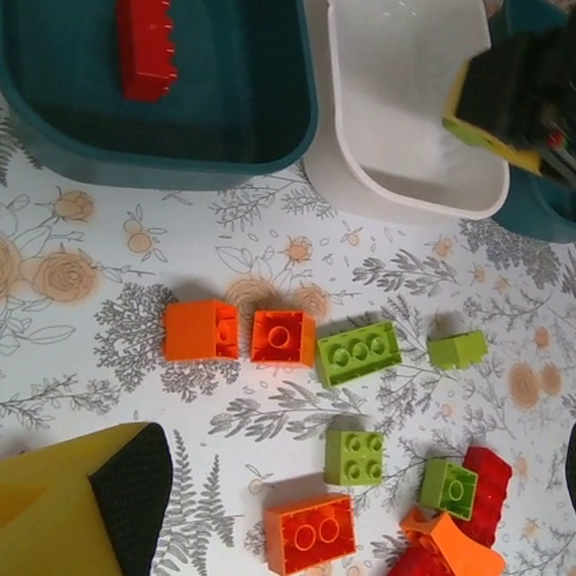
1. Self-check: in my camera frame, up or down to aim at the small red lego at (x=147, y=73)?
up
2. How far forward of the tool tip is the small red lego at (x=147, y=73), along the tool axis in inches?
9 inches
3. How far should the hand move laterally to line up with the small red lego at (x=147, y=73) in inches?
left 5 inches
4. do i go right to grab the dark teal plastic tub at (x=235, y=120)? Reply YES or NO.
NO
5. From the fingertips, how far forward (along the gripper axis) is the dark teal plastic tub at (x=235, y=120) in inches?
11 inches
